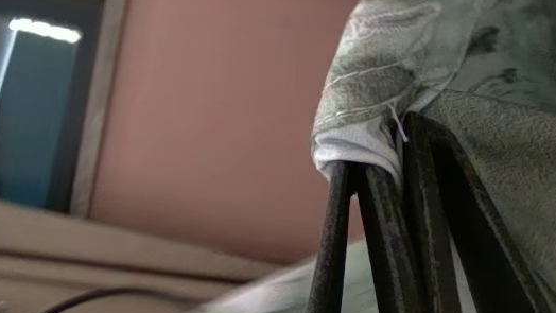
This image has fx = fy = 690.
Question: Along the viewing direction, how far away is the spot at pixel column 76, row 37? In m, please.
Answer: The spot at pixel column 76, row 37 sits about 1.651 m away.

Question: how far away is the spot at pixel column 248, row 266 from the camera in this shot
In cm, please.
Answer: Maybe 170.6 cm.

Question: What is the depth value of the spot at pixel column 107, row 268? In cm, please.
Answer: Around 166.4 cm.

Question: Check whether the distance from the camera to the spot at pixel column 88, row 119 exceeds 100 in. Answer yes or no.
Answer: No

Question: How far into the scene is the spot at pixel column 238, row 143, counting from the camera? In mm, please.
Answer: I'd estimate 1690 mm.

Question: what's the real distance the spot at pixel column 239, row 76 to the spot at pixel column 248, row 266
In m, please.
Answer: 0.464 m

